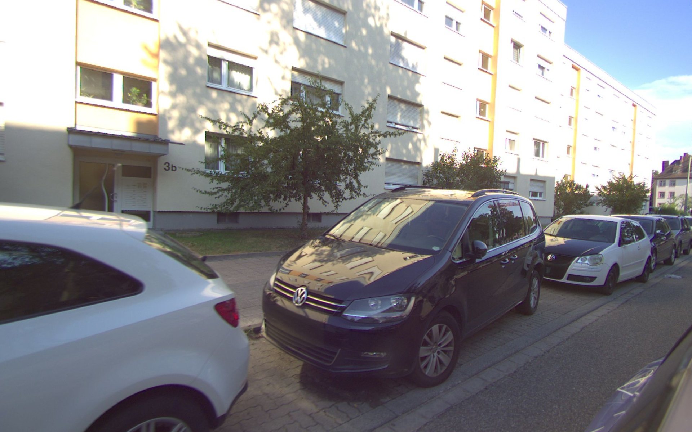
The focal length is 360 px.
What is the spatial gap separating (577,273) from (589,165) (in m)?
37.4

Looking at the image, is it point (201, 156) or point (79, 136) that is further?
point (201, 156)

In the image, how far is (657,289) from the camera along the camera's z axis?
7156 millimetres

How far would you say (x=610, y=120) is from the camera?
129ft

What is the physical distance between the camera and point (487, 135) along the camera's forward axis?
70.6 feet

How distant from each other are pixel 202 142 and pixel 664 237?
1378 centimetres

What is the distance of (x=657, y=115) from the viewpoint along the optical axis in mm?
50068

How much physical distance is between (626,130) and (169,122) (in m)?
51.7

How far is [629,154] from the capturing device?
144 ft

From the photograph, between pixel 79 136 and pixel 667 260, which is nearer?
pixel 79 136

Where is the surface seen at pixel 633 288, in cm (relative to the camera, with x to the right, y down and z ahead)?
(593, 149, 725)

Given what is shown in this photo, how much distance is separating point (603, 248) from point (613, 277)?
1.92 ft

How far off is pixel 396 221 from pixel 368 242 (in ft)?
5.08

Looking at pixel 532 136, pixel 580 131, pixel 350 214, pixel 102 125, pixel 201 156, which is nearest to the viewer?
pixel 350 214

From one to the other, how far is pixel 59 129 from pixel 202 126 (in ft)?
11.9

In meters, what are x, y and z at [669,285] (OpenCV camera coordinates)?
(7.11, 1.53, 7.75)

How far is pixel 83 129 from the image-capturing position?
868 centimetres

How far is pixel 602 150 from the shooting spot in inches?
1520

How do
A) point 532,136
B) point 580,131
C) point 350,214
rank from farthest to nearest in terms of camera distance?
point 580,131 → point 532,136 → point 350,214

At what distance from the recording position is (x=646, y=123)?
47277mm

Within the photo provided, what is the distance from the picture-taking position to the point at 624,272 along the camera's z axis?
6966 millimetres

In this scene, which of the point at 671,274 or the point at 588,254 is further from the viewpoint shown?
the point at 671,274

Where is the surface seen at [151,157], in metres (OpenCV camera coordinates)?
(-5.86, -1.62, 11.04)
